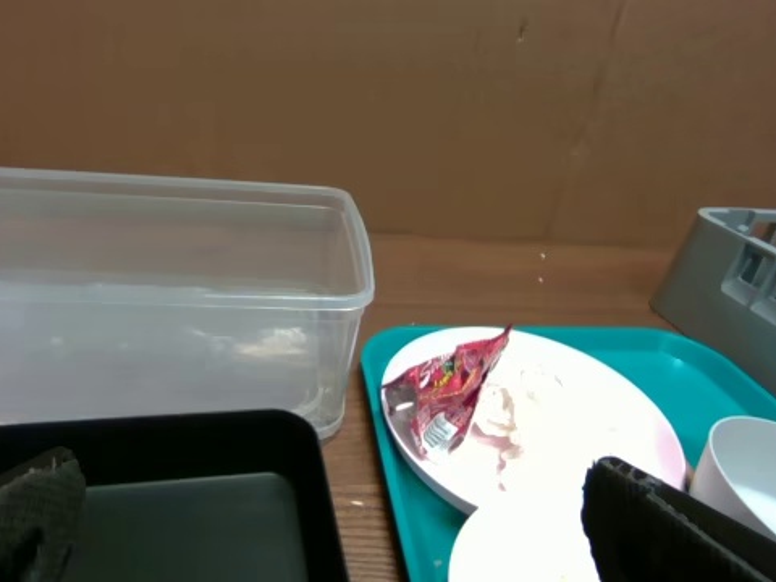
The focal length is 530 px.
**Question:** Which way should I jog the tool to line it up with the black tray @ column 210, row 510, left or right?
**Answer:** left

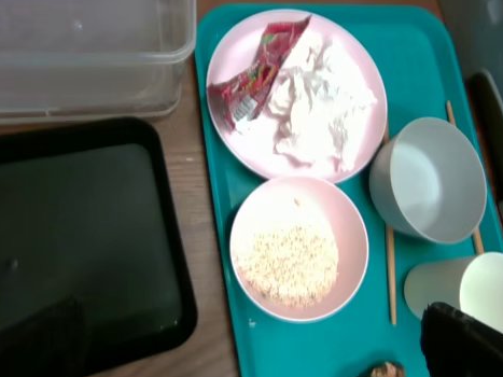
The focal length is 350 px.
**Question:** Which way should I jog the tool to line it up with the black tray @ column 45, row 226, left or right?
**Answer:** left

